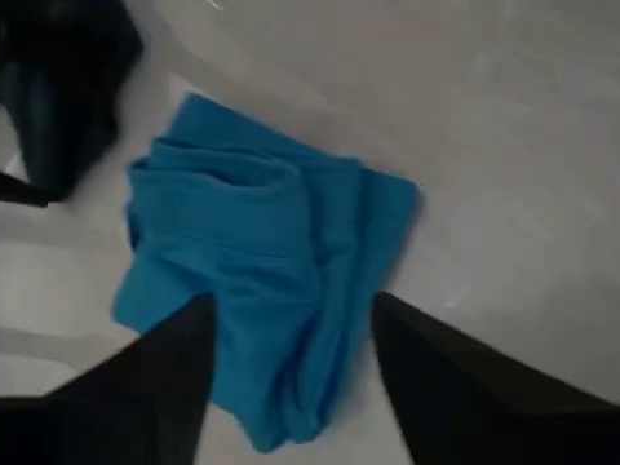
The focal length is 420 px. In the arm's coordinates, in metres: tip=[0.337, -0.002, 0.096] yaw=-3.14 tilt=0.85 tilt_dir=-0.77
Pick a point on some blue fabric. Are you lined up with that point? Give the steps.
Blue fabric: at (270, 225)
Going straight down, the gripper lands at: (428, 311)
Gap right in the picture ≈ -0.051 m
Gap up in the picture ≈ 0.038 m
Picture right, in the arm's axes = (cos(yaw), sin(yaw)) = (cos(-3.14), sin(-3.14)) = (-1.000, -0.002)
Picture up, in the arm's axes = (-sin(yaw), cos(yaw)) = (0.002, -1.000)
Move = gap right × picture right + gap up × picture up = -0.051 × (-1.000, -0.002) + 0.038 × (0.002, -1.000) = (0.051, -0.038) m
Target = tip + move = (0.337, -0.002) + (0.051, -0.038) = (0.388, -0.040) m
Length of the move = √(0.051² + (-0.038)²) = 0.064 m
Lined up (within 0.02 m)? 0.064 ≥ 0.02, so no
